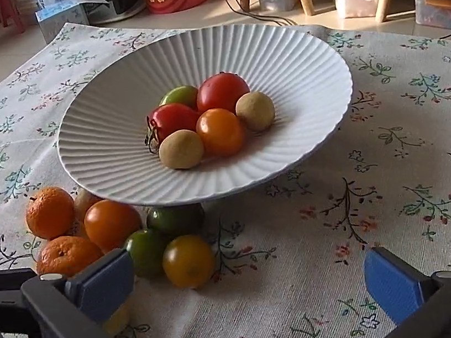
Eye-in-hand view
Q: For someone behind the camera facing the same way, is the white ribbed plate at pixel [103, 152] on their left-hand side?
A: Yes
Q: Which direction of camera yaw, right or left, would bring the white ribbed plate at pixel [103, 152] closer to the middle of the image?
A: Left
Q: Which side of the orange tomato at pixel [223, 132], left or right in the camera view, faces away from the tangerine at pixel [47, 217]?
A: Right
Q: If a detector's box for the orange tomato at pixel [223, 132] landed squarely on the tangerine at pixel [47, 217], is the box displaced to the right or left of where it belongs?
A: Left
